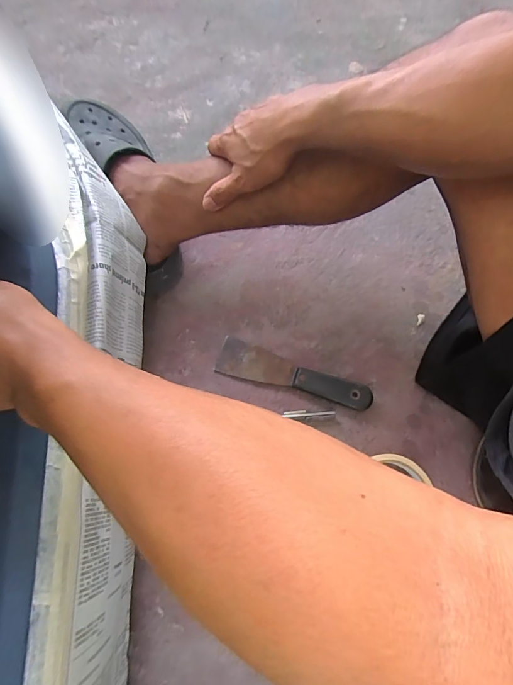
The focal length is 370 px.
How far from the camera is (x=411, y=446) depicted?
442 mm

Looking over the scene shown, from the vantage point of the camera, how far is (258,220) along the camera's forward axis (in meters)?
0.440

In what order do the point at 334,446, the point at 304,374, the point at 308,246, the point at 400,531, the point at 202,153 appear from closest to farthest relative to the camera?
the point at 400,531 < the point at 334,446 < the point at 304,374 < the point at 308,246 < the point at 202,153

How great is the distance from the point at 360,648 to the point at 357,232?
517 millimetres

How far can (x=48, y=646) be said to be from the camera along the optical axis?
0.716 feet

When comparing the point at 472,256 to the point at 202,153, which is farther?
the point at 202,153

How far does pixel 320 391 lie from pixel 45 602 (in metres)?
0.324

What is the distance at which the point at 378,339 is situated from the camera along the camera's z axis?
0.488 meters

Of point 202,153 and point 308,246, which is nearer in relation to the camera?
point 308,246

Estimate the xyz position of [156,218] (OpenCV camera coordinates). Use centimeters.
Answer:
(-11.8, -14.7, 43.6)

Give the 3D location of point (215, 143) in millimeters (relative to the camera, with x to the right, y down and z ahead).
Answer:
(-45, -219, 406)

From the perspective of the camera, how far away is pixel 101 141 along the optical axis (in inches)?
18.50

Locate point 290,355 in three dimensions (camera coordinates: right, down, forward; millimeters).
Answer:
(45, 17, 482)

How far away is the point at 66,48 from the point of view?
672 millimetres

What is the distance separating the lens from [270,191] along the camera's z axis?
0.396 m

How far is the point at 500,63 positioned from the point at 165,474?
32.8cm

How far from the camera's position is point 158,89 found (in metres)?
0.629

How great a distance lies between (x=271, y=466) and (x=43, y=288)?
0.771ft

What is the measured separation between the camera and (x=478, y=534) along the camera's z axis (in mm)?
122

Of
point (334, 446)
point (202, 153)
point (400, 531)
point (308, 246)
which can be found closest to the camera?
point (400, 531)

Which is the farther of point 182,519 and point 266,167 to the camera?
point 266,167

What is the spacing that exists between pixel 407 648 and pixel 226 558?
0.187 ft

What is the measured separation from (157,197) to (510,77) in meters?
0.337
